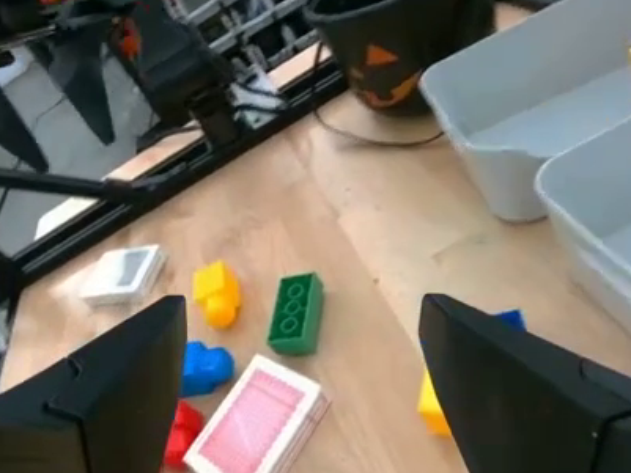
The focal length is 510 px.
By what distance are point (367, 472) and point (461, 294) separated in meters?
0.137

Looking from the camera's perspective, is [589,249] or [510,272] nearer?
[589,249]

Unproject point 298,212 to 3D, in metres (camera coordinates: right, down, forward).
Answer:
(-0.019, -0.024, 0.515)

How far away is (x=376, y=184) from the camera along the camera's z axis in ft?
1.626

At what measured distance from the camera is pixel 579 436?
0.065 meters

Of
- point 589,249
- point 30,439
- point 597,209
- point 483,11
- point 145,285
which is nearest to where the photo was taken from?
point 30,439

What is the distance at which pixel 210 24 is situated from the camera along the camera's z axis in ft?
6.776

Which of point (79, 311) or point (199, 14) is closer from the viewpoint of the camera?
point (79, 311)

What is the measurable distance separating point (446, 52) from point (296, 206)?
0.199 m

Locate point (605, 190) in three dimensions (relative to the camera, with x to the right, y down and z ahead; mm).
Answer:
(174, -28, 331)

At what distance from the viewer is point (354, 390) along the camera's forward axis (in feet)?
1.160

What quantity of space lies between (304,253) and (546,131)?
227mm

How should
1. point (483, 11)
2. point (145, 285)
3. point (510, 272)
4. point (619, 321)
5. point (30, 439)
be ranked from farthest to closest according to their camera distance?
point (145, 285) > point (483, 11) > point (510, 272) > point (619, 321) > point (30, 439)

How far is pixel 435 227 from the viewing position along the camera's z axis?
1.401ft

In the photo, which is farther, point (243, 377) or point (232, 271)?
point (232, 271)

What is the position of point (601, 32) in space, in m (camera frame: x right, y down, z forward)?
(0.226, -0.164, 0.432)

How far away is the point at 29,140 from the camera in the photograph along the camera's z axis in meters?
0.282

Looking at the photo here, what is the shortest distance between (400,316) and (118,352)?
323mm

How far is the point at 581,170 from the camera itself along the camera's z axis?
317 millimetres

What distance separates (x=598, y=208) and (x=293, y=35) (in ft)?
6.655

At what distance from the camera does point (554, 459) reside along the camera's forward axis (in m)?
0.069

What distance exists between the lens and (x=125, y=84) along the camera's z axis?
2.612 meters

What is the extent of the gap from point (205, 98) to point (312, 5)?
0.164 meters
